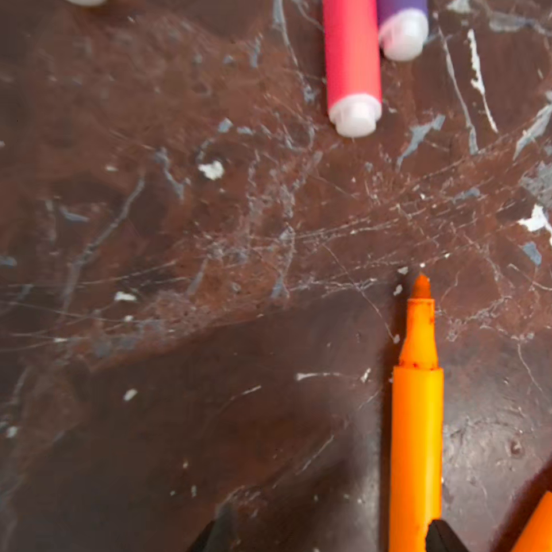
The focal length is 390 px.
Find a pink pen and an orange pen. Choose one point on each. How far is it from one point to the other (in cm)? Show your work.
Pink pen: pixel (354, 95), depth ≈ 10.7 cm
Orange pen: pixel (419, 377), depth ≈ 11.3 cm
Gap in the image plane ≈ 7.6 cm
Depth gap = 11.3 − 10.7 = 0.6 cm
Distance = √(gap in the image plane² + depth gap²) = √(7.6² + 0.6²) = 7.6 cm
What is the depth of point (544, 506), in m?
0.128
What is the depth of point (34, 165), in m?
0.105
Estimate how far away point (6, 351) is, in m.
0.104
